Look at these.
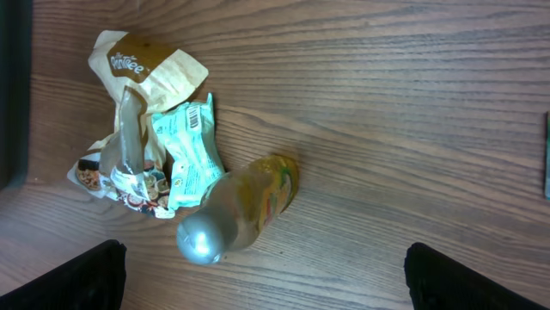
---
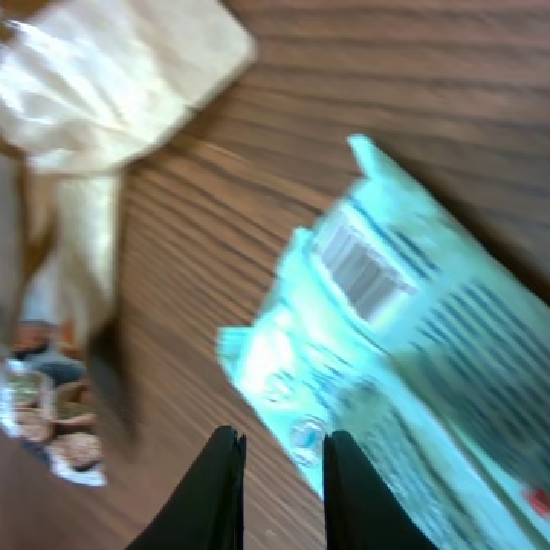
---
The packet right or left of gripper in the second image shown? Right.
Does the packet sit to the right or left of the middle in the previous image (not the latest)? Left.
